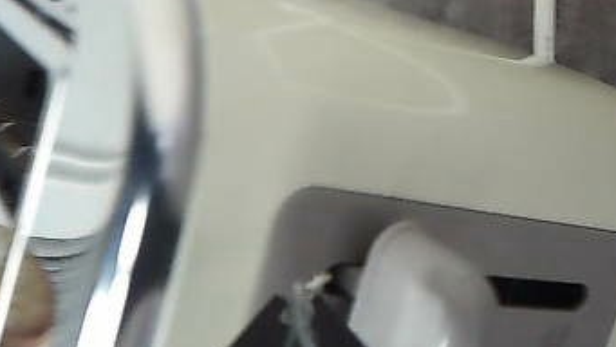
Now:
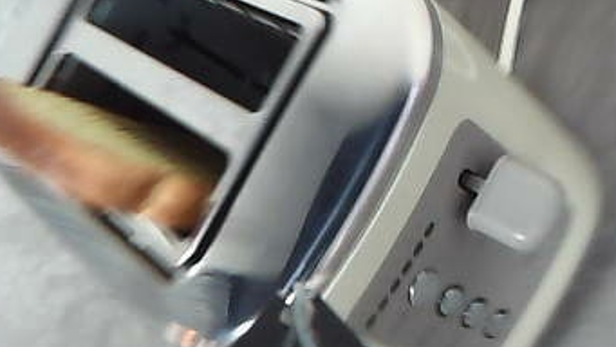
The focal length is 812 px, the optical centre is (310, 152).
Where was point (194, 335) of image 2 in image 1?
out of view
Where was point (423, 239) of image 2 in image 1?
out of view
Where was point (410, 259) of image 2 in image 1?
out of view
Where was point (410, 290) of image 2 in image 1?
out of view
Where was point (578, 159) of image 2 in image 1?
out of view
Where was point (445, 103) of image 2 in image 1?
[235, 179]
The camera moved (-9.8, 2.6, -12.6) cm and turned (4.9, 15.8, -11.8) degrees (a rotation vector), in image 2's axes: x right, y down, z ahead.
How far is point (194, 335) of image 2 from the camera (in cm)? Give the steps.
In image 1: out of view, so can't triangulate
Depth by eye ≈ 28.5 cm
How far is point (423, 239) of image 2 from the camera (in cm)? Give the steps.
In image 1: out of view, so can't triangulate
Depth by eye ≈ 27.7 cm
